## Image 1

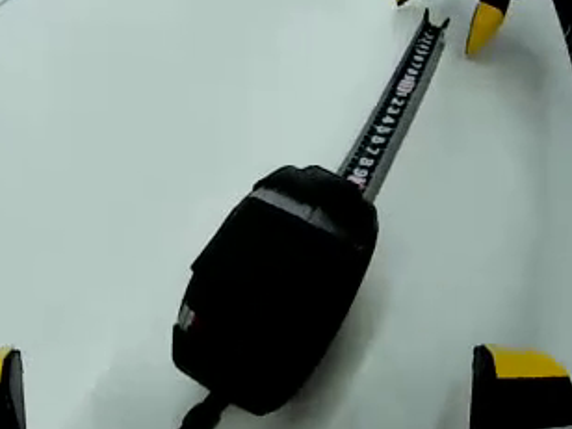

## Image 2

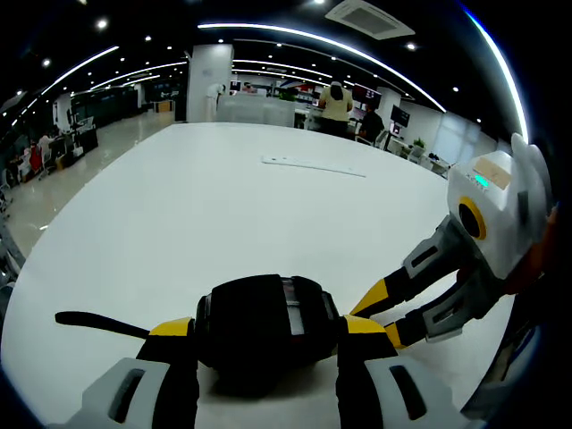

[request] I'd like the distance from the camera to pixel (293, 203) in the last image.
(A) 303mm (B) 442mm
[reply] (A) 303mm
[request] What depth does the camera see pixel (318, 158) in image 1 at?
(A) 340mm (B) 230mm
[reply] (B) 230mm
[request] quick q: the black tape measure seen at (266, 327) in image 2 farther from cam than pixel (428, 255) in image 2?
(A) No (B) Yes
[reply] (A) No
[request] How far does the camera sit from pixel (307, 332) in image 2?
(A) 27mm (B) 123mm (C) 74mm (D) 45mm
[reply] (C) 74mm
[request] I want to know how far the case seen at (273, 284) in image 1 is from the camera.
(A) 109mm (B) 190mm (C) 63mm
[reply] (A) 109mm
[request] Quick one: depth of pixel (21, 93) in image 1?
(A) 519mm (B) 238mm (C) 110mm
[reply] (B) 238mm
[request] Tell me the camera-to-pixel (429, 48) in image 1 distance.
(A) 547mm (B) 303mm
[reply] (B) 303mm
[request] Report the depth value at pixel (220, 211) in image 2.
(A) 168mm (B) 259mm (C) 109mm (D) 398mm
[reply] (B) 259mm
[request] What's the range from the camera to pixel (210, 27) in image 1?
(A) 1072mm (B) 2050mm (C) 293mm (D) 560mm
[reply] (C) 293mm
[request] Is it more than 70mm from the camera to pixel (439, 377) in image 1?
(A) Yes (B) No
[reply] (A) Yes
